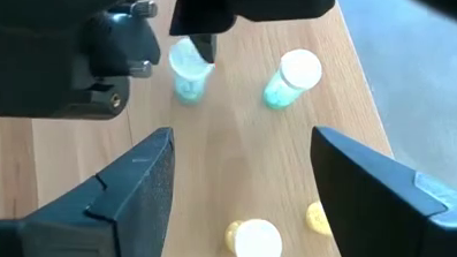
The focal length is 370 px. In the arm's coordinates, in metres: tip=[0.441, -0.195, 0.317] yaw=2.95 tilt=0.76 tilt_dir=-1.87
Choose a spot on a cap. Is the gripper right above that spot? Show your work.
Cap: at (299, 60)
Where the gripper would land: (205, 194)
Error right in the image ~ 0.055 m
Error up in the image ~ 0.078 m
Image right, in the arm's axes = (cos(yaw), sin(yaw)) = (cos(2.95), sin(2.95)) = (-0.982, 0.190)
Image up, in the arm's axes = (-sin(yaw), cos(yaw)) = (-0.190, -0.982)
Move = error right * image right + error up * image up = 0.055 * (-0.982, 0.190) + 0.078 * (-0.190, -0.982) = (-0.069, -0.066) m
Target = tip + move = (0.441, -0.195) + (-0.069, -0.066) = (0.372, -0.261) m
Length of the move = sqrt((-0.069)**2 + (-0.066)**2) = 0.095 m
Lined up (within 0.02 m)? 0.095 >= 0.02, so no
